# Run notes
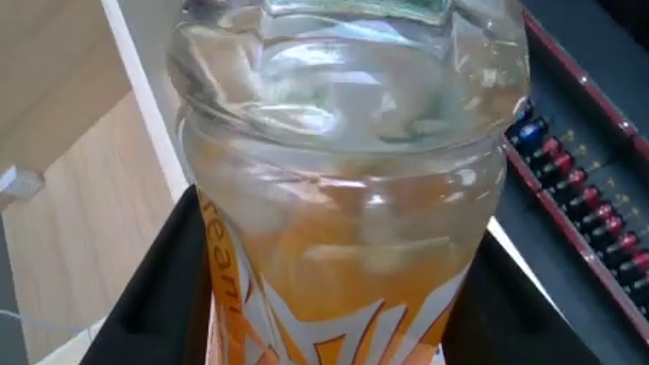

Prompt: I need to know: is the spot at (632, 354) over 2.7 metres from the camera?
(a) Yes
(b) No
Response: b

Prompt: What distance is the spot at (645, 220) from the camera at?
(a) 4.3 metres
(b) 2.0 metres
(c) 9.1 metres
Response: b

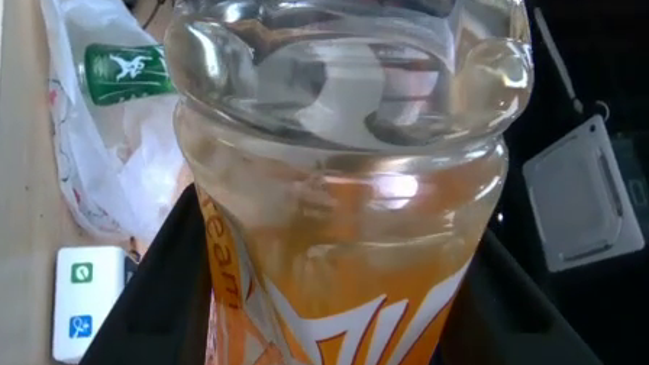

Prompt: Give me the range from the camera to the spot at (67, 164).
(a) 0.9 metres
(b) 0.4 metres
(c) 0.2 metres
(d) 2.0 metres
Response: b

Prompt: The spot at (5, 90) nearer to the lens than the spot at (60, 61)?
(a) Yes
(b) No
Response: a

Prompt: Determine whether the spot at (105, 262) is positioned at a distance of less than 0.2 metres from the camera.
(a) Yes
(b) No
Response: b

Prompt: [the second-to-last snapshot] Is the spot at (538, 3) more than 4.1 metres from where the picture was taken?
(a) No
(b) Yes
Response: a

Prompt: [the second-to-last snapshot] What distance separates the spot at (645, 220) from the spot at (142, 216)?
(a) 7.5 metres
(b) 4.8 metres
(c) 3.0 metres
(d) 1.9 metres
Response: d

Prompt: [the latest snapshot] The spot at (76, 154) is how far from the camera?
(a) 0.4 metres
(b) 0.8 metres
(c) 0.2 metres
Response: a

